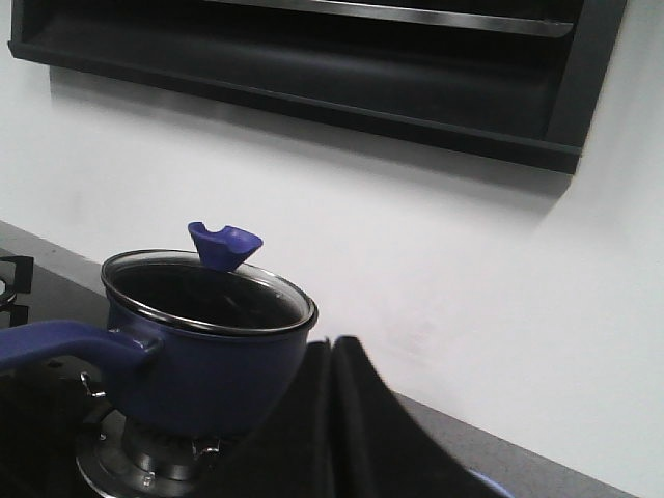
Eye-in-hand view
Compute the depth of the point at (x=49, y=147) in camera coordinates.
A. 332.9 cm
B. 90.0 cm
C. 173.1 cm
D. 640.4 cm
B
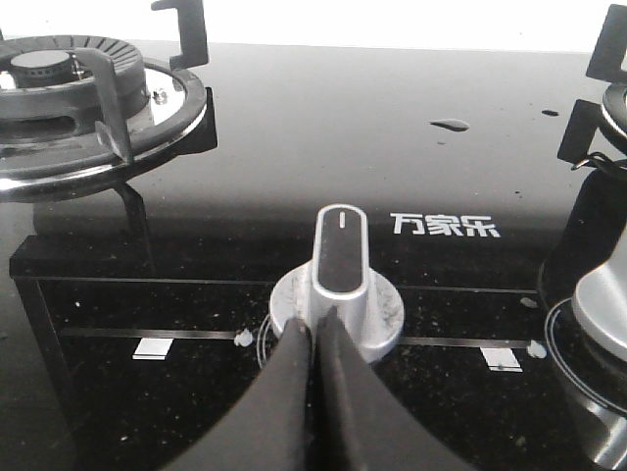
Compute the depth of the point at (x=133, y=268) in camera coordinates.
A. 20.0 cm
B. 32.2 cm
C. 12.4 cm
A
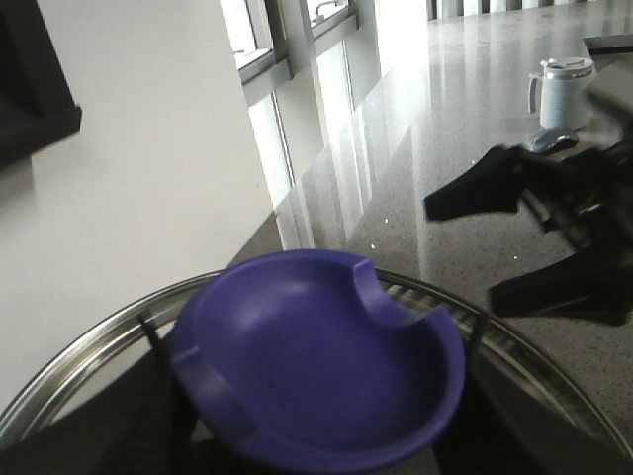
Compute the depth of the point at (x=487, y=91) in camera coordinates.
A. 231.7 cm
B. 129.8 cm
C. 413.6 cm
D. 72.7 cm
B
